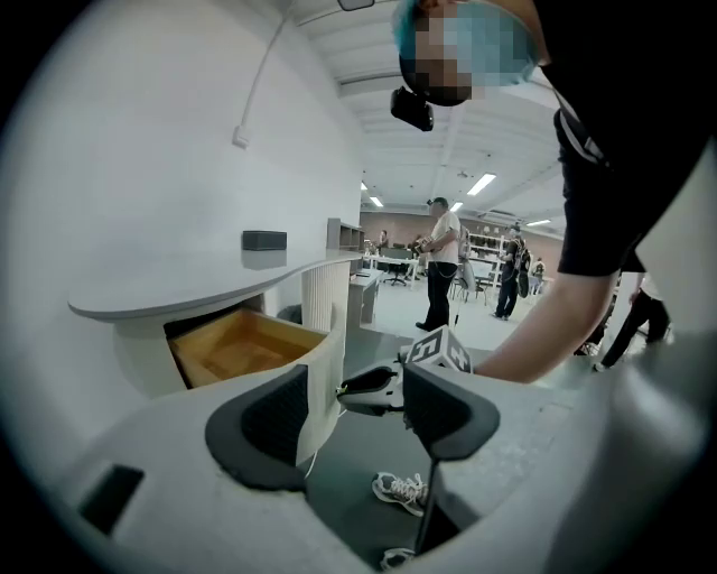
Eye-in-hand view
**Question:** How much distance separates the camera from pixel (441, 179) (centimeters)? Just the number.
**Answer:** 378.1

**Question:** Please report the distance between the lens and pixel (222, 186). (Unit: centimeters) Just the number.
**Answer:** 57.8

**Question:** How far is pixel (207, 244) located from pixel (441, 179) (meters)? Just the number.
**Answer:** 4.990

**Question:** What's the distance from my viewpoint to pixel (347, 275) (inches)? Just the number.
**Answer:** 40.6

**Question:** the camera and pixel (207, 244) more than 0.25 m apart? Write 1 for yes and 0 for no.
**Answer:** 1

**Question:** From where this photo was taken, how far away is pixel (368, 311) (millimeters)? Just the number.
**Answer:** 2382

